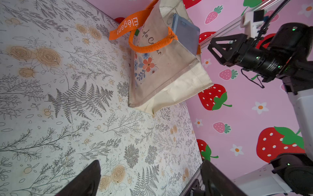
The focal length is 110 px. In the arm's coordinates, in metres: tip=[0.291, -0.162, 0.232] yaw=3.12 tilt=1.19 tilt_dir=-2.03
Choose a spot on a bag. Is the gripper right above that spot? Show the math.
Bag: at (169, 71)
Where the gripper would land: (75, 168)
Error right in the picture ≈ 0.112 m
Error up in the picture ≈ 0.213 m
Picture right, in the arm's axes = (cos(yaw), sin(yaw)) = (cos(3.12), sin(3.12)) = (-1.000, 0.022)
Picture up, in the arm's axes = (-sin(yaw), cos(yaw)) = (-0.022, -1.000)
Move = error right × picture right + error up × picture up = 0.112 × (-1.000, 0.022) + 0.213 × (-0.022, -1.000) = (-0.117, -0.211) m
Target = tip + move = (0.291, -0.162) + (-0.117, -0.211) = (0.174, -0.373) m
Distance to move = √((-0.117)² + (-0.211)²) = 0.241 m
Lined up (within 0.02 m)? 0.241 ≥ 0.02, so no
